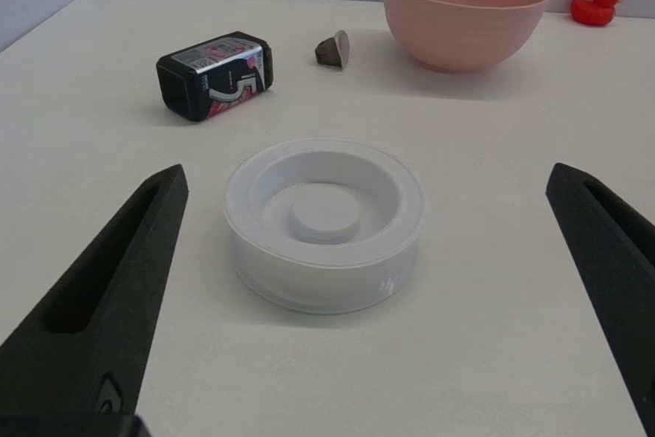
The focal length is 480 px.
(1) What's the 3D distance the coffee capsule at (333, 50) to the pink bowl at (463, 14), in millimeters? Just the number.
Solution: 120
(2) Hey, how wide's the black-and-pink box, in millimeters? Just the number.
Solution: 54
(3) Hey, which is nearer the camera, the coffee capsule or the pink bowl?
Solution: pink bowl
(4) Give me the depth of the black-and-pink box. Give it in millimeters. Just the number.
Solution: 348
(5) How long is it, the black-and-pink box, in millimeters? Just the number.
Solution: 90
